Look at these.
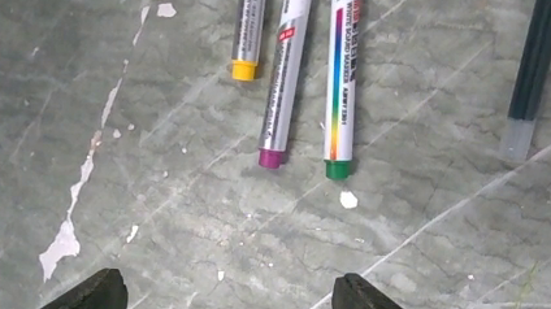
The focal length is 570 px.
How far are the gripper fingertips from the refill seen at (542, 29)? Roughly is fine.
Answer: 14 cm
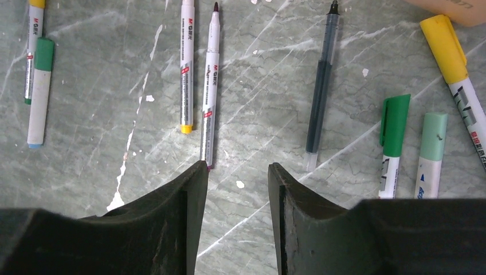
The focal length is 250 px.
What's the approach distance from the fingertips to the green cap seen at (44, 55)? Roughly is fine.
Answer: 13 cm
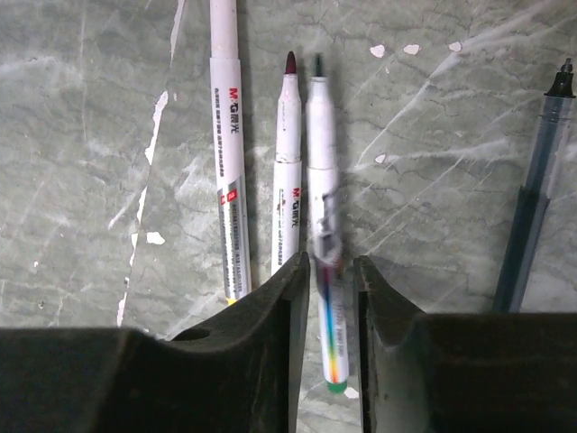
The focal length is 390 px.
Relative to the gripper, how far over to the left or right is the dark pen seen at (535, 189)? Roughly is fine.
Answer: right by 7 cm
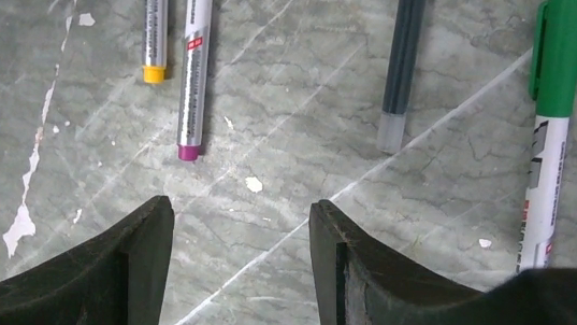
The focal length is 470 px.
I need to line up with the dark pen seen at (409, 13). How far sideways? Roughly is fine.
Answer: right by 6 cm
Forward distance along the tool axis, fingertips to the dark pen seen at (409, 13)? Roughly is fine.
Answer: 6 cm
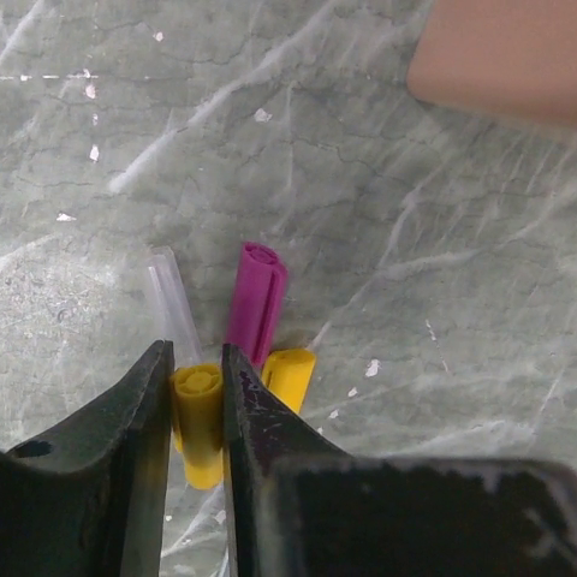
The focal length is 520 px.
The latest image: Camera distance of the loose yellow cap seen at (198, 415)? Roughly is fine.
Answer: 12 cm
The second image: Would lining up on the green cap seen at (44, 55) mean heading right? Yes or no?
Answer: no
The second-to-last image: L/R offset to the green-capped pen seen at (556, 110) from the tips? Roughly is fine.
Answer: right by 11 cm
